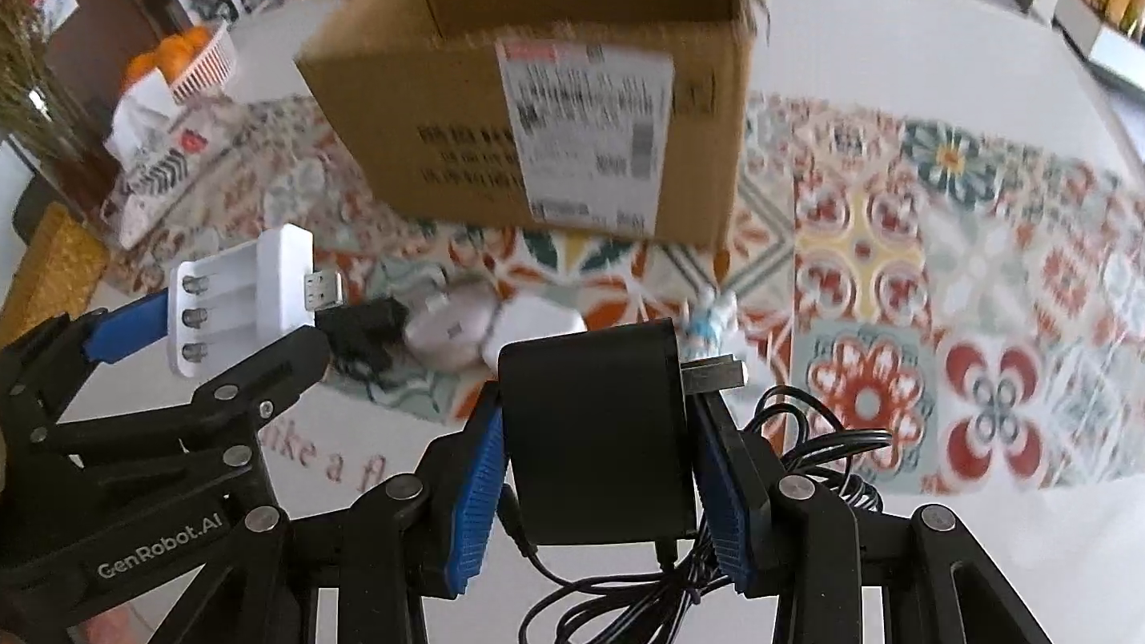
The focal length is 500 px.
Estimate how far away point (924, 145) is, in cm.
32.4
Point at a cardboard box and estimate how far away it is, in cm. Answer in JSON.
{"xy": [544, 71], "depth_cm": 20.6}
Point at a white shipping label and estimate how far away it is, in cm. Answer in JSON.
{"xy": [588, 111], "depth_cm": 22.2}
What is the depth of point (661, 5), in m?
0.307
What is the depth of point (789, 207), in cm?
30.9
